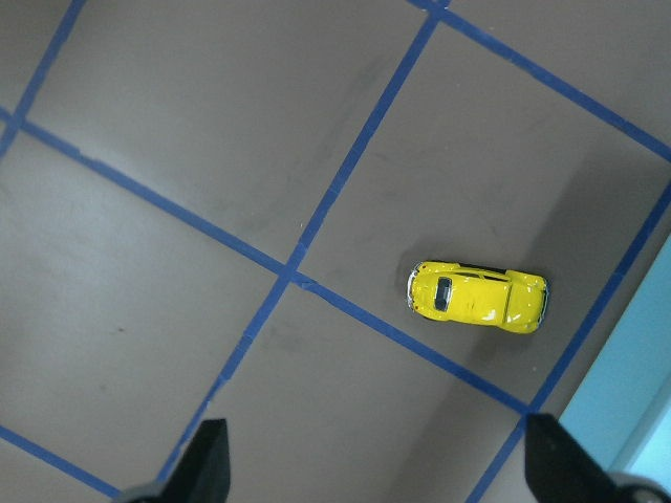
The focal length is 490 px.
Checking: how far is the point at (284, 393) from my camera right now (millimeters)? 414
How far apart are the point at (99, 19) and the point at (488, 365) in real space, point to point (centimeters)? 42
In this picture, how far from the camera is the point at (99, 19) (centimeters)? 38
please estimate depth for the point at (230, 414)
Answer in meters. 0.41
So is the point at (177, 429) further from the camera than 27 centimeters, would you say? yes
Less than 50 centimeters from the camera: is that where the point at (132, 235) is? yes
